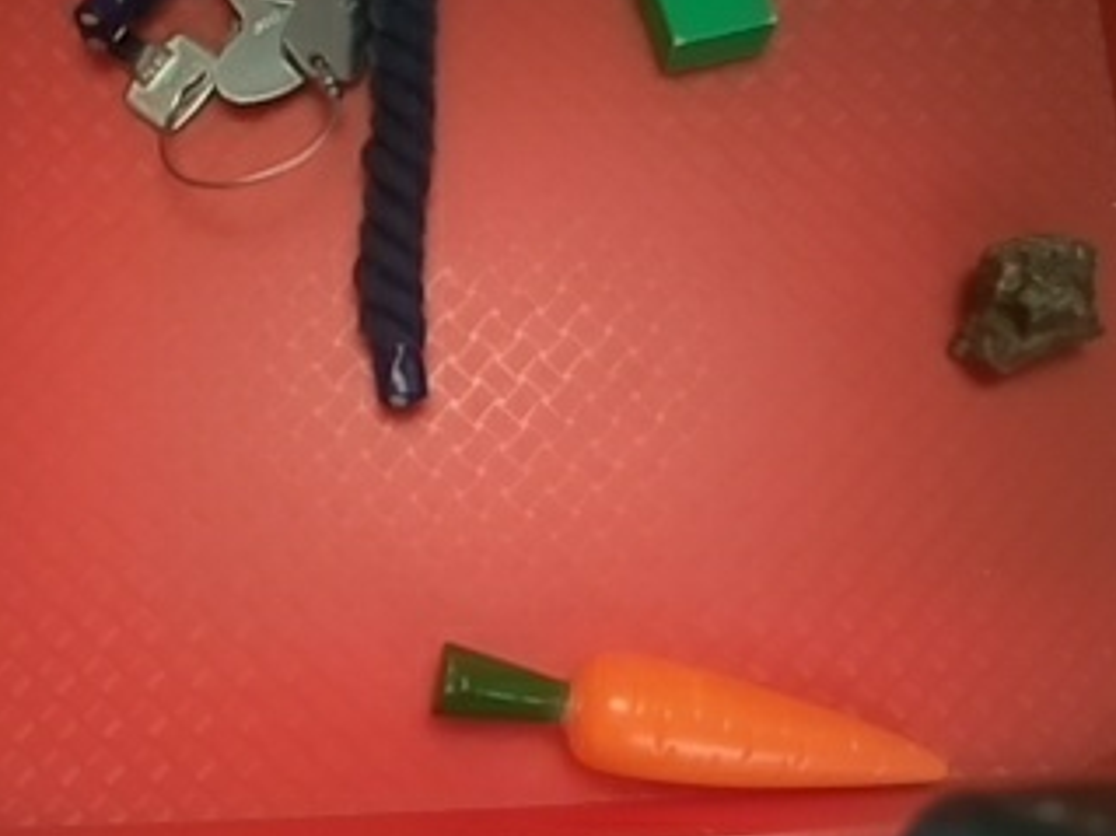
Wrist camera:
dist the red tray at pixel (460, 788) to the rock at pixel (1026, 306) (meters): 0.192
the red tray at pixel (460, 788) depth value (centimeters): 29.1
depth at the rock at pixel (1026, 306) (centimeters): 29.5
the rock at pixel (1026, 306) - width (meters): 0.035
